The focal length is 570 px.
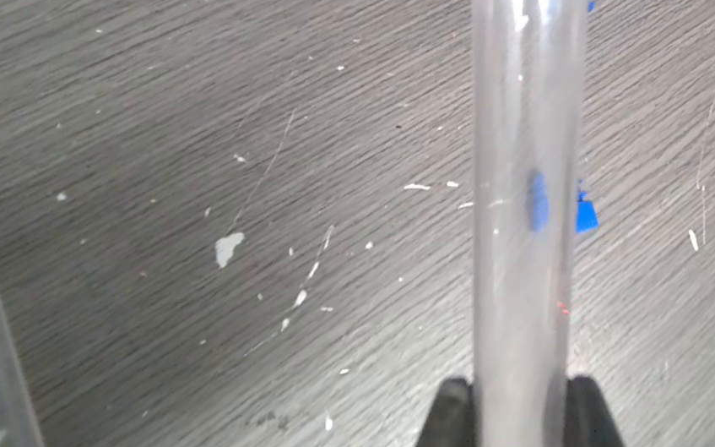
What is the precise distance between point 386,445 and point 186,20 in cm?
15.3

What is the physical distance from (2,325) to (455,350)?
0.447 feet

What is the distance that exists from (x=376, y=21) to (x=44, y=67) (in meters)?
0.108

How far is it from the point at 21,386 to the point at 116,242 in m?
0.041

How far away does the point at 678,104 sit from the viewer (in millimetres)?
236

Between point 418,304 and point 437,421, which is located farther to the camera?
point 418,304

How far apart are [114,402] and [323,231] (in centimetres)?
7.4

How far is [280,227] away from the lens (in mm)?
212

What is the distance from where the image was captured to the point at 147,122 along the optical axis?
20.7 cm

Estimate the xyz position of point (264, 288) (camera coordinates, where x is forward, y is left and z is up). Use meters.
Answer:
(0.211, 0.028, -0.018)

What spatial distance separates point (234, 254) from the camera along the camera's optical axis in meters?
0.210

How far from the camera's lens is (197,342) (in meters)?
0.207

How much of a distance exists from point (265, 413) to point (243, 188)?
0.068m

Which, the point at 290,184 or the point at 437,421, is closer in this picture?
the point at 437,421

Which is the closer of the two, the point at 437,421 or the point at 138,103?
the point at 437,421

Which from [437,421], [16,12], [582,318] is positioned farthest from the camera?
[582,318]

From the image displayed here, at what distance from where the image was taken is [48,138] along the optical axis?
20.3cm

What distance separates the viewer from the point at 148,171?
0.679ft

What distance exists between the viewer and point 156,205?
0.679 ft

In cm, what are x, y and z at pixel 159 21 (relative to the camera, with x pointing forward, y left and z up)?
(20.9, 6.7, 6.6)

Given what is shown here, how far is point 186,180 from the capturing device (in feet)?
0.683

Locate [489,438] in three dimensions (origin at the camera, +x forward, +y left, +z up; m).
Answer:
(0.089, -0.020, -0.029)

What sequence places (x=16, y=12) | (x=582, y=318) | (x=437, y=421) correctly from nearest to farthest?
(x=437, y=421), (x=16, y=12), (x=582, y=318)
